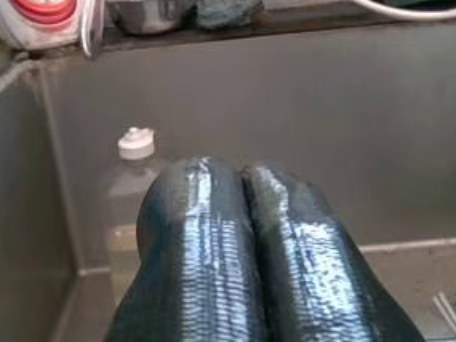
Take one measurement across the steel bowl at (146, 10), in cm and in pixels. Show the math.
True span ≈ 7.6 cm
Endpoints: (110, 15), (196, 5)
Apparent span = √((196 − 110)² + (15 − 5)²) = 87 px
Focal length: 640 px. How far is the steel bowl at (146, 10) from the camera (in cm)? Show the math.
Distance from the camera = focal length × true span / apparent span = 640 × 7.6 / 87 = 55.9 cm
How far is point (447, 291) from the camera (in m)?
0.55
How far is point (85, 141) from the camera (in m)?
0.59
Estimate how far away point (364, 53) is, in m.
0.55
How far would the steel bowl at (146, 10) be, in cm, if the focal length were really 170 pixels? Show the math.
Distance from the camera = focal length × true span / apparent span = 170 × 7.6 / 87 = 14.9 cm
